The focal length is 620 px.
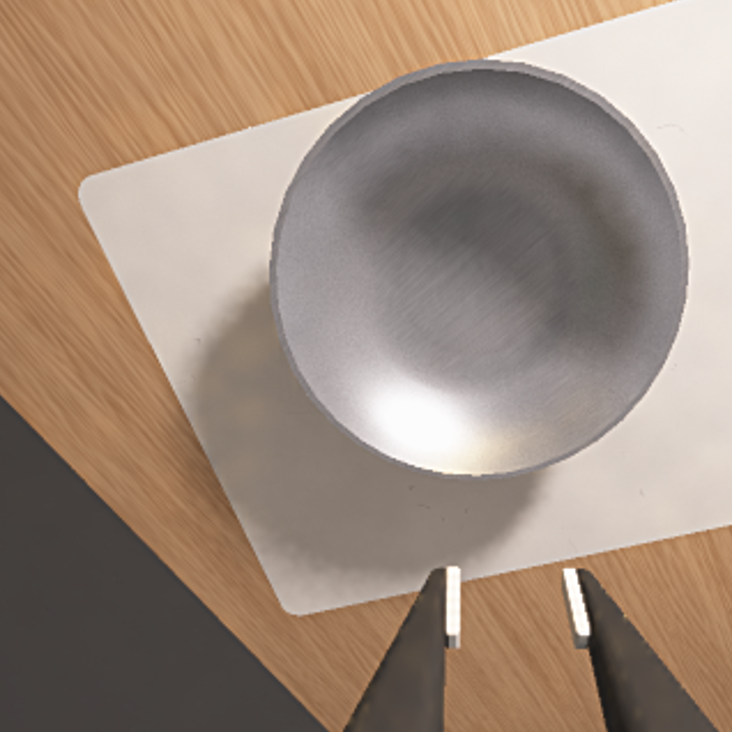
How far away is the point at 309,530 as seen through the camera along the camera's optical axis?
1.177 feet

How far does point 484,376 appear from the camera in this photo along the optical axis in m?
0.308

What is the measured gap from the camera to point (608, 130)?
23.7 cm

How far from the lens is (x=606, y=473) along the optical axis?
32.4cm

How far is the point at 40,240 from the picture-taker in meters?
0.317

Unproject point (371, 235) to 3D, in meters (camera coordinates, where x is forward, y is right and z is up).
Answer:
(0.289, 0.005, 0.057)

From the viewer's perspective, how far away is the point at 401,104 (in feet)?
0.811

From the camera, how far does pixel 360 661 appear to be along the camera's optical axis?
392 millimetres

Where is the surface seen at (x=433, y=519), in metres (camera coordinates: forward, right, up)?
(0.347, 0.040, -0.089)

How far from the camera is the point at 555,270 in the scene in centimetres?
28.7

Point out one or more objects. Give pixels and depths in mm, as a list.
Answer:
- bowl (479, 270): 291 mm
